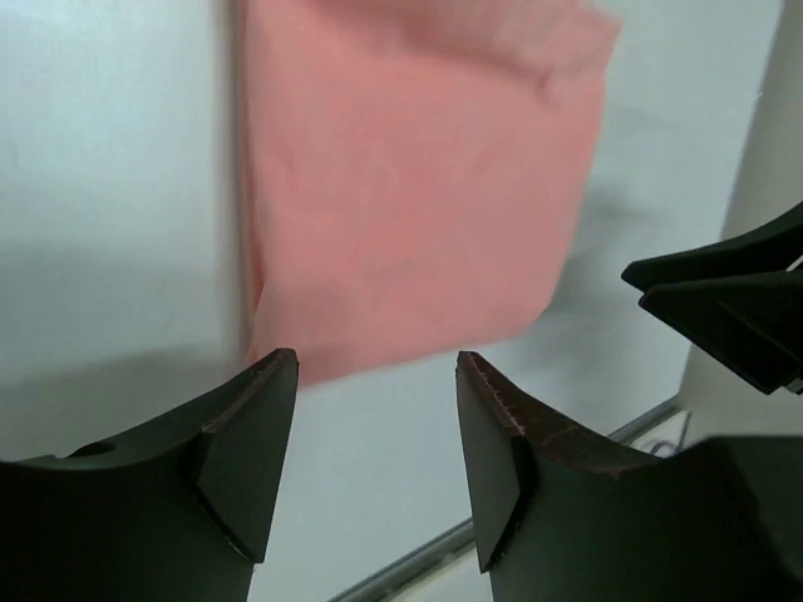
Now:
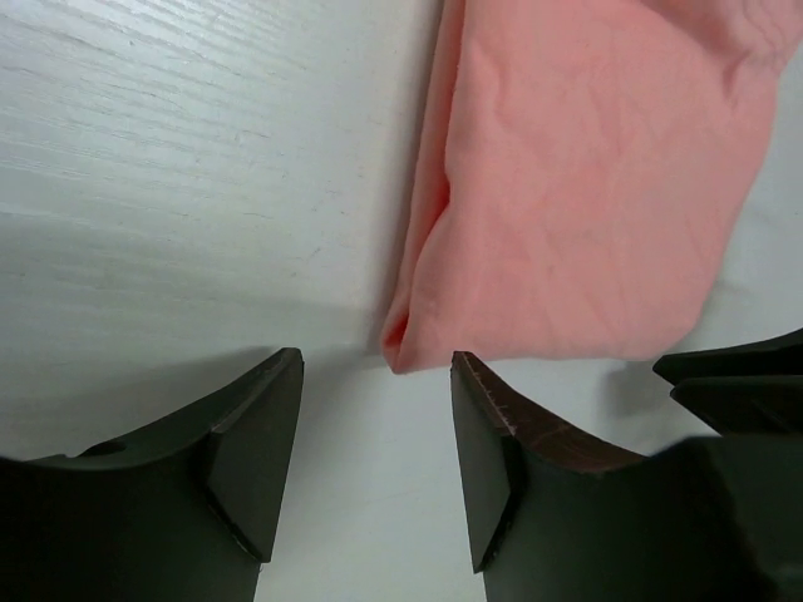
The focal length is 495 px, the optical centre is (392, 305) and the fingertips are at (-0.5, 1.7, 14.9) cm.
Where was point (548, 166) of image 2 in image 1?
[355, 221]
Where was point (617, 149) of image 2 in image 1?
[428, 186]
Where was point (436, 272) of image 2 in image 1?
[269, 332]
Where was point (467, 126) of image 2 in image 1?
[265, 214]
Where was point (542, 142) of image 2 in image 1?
[343, 203]
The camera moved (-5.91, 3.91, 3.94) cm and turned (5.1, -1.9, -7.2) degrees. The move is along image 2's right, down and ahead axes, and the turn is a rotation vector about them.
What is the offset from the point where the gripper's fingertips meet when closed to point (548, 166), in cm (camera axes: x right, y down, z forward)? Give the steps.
In image 1: (355, 221)
Lens distortion: small
Without the rotation = (355, 221) rotated by (-5.1, 1.9, 7.2) degrees = (380, 263)
Disparity in x = 380 - 548 = -168 px
Pixels from centre = 380 - 392 = -12 px
Depth = (focal length · move right - pixels from centre · move ahead) / disparity = (495 · (-5.91) - (-12) · 3.94) / (-168) = (-2925.45 - (-47.28)) / (-168) = -2878.17 / (-168) = 17.1 cm
Right of the camera = (x - centre x) · depth / focal length = (548 - 392) · 17.1 / 495 = 5.4 cm
Down from the camera = (y - centre y) · depth / focal length = (166 - 305) · 17.1 / 495 = -4.8 cm
From the fingertips = (right, down, depth) - fingertips = (5.4, -4.8, 17.1) - (-0.5, 1.7, 14.9) = (5.9, -6.5, 2.2) cm
Between the fingers? no
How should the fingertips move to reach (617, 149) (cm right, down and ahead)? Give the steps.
In image 1: (428, 186)
Lens distortion: small
Without the rotation = (428, 186) rotated by (-5.1, 1.9, 7.2) degrees = (455, 238)
Disparity in x = 455 - 617 = -162 px
Pixels from centre = 455 - 392 = 63 px
Depth = (focal length · move right - pixels from centre · move ahead) / disparity = (495 · (-5.91) - 63 · 3.94) / (-162) = (-2925.45 - 248.22) / (-162) = -3173.67 / (-162) = 19.6 cm
Right of the camera ≈ 9.1 cm
Down from the camera ≈ -6.3 cm
From the fingertips = (right, down, depth) - fingertips = (9.1, -6.3, 19.6) - (-0.5, 1.7, 14.9) = (9.6, -8.0, 4.7) cm
Between the fingers? no
